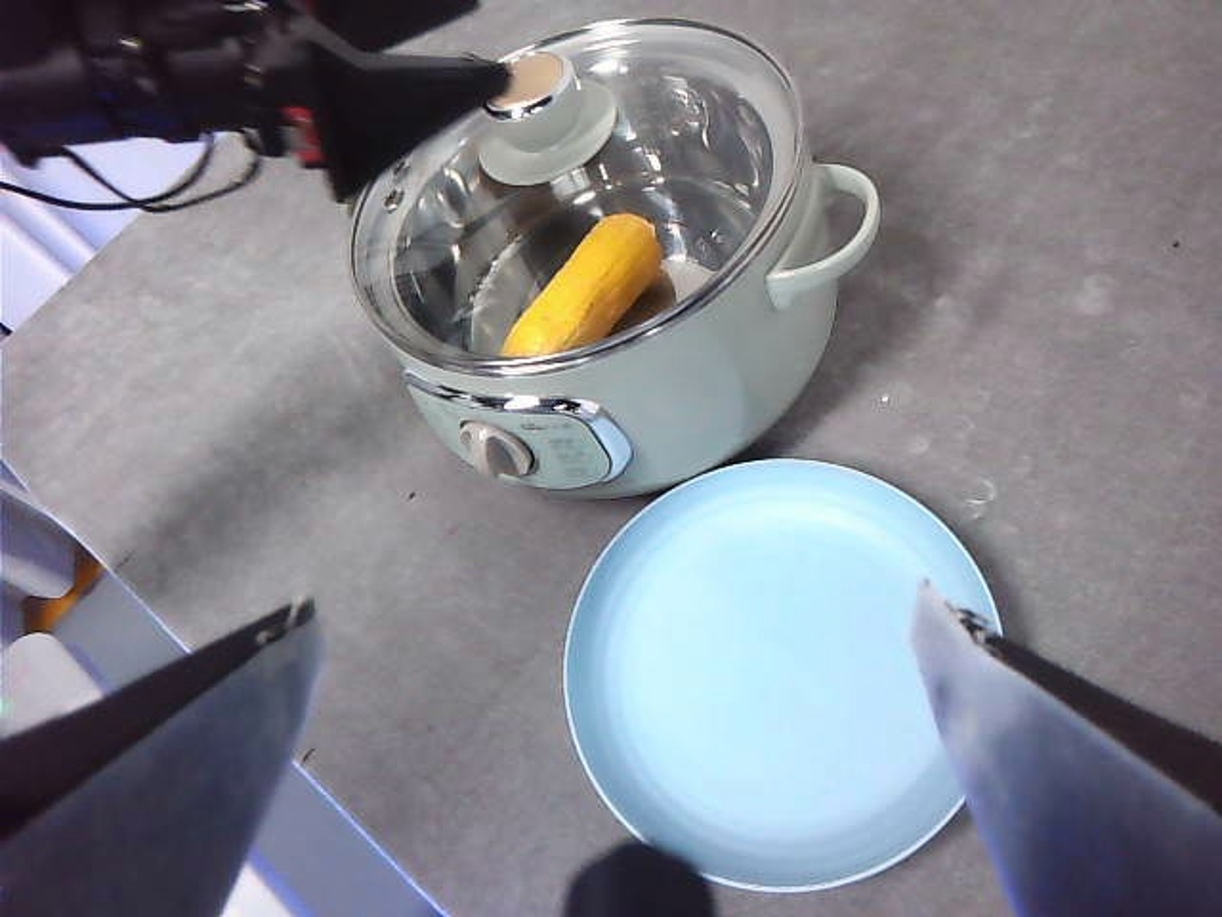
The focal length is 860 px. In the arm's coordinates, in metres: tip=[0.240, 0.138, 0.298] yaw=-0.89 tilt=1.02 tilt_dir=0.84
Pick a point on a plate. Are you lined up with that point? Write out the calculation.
Plate: at (774, 660)
Spot straight below the gripper: (791, 913)
Offset right in the picture ≈ 0.004 m
Offset up in the picture ≈ 0.106 m
Picture right, in the arm's axes = (cos(yaw), sin(yaw)) = (cos(-0.89), sin(-0.89)) = (0.629, -0.777)
Picture up, in the arm's axes = (-sin(yaw), cos(yaw)) = (0.777, 0.629)
Move = offset right · picture right + offset up · picture up = 0.004 · (0.629, -0.777) + 0.106 · (0.777, 0.629) = (0.085, 0.064) m
Goal = tip + move = (0.240, 0.138) + (0.085, 0.064) = (0.325, 0.202) m
Distance to move = √(0.085² + 0.064²) = 0.106 m
Lined up (within 0.02 m)? 0.106 ≥ 0.02, so no
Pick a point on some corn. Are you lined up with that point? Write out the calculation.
Corn: at (583, 285)
Spot straight below the gripper: (791, 913)
Offset right in the picture ≈ -0.071 m
Offset up in the picture ≈ 0.289 m
Picture right, in the arm's axes = (cos(yaw), sin(yaw)) = (cos(-0.89), sin(-0.89)) = (0.629, -0.777)
Picture up, in the arm's axes = (-sin(yaw), cos(yaw)) = (0.777, 0.629)
Move = offset right · picture right + offset up · picture up = -0.071 · (0.629, -0.777) + 0.289 · (0.777, 0.629) = (0.180, 0.237) m
Goal = tip + move = (0.240, 0.138) + (0.180, 0.237) = (0.420, 0.375) m
Distance to move = √(0.180² + 0.237²) = 0.298 m
Lined up (within 0.02 m)? 0.298 ≥ 0.02, so no
